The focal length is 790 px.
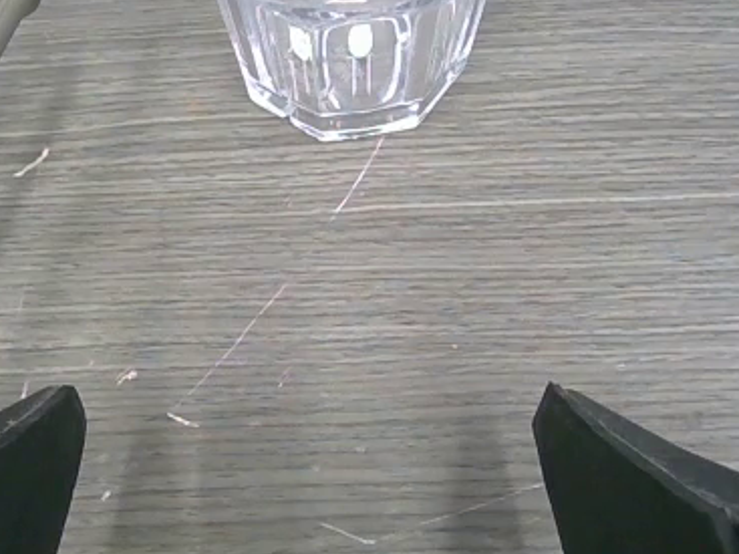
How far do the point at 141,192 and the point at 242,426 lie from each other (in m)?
0.073

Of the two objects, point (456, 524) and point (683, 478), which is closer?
point (683, 478)

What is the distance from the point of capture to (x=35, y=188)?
21.4cm

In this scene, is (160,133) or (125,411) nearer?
(125,411)

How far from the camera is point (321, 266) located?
20.4 centimetres

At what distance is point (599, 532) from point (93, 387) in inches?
4.85

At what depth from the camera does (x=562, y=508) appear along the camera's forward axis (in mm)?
137

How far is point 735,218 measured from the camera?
211 mm

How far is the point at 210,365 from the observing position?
0.627 feet

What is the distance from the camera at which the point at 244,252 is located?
20.5 centimetres

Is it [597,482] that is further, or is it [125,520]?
[125,520]

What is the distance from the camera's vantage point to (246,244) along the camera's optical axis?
0.678 feet

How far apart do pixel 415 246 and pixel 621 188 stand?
0.058 meters

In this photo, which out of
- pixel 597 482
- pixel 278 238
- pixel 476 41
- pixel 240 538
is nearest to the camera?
pixel 597 482

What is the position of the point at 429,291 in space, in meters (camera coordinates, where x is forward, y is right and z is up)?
(0.201, 0.015, -0.004)

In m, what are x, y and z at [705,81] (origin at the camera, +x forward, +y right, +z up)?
(0.232, 0.095, 0.055)

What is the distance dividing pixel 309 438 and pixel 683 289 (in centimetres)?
10.0

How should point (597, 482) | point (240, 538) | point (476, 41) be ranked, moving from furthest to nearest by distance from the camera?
point (476, 41), point (240, 538), point (597, 482)

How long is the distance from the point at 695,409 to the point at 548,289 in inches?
1.74

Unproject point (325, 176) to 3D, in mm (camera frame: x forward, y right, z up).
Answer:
(216, -12, 27)

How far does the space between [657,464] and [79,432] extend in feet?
0.337

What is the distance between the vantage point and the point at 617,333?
0.643ft

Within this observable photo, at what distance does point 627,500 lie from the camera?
0.359 feet
